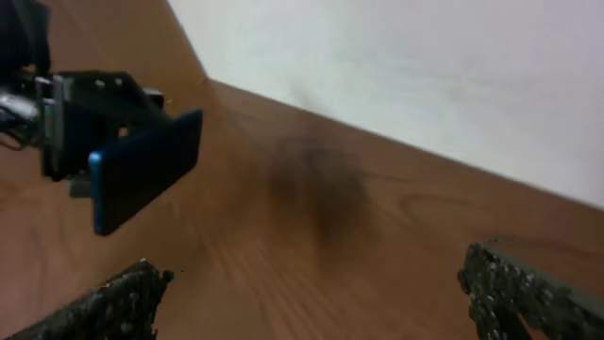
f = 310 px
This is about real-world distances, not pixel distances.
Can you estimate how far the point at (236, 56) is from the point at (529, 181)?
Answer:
Estimated: 67.1 cm.
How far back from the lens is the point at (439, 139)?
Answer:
46.1 cm from the camera.
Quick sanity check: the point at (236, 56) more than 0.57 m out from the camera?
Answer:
yes
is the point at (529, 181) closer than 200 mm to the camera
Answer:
no
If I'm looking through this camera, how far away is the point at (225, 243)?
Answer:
48.6 cm.
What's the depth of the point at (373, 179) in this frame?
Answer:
Maybe 49.0 cm.
